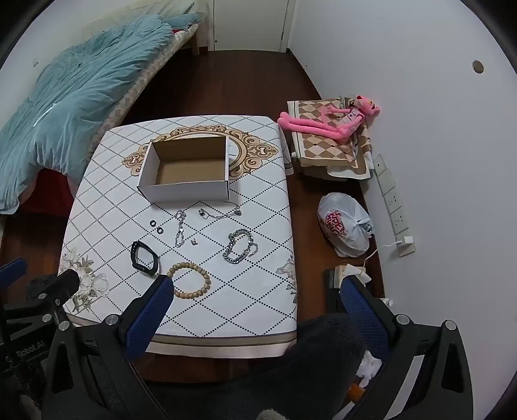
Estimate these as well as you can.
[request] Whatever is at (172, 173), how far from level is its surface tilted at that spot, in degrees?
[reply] About 1 deg.
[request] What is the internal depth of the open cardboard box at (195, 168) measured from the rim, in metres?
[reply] About 0.069 m.
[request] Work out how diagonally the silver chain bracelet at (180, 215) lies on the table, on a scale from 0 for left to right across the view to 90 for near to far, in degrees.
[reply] About 88 deg.
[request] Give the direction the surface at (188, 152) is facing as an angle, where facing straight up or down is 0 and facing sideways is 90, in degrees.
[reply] About 86 deg.
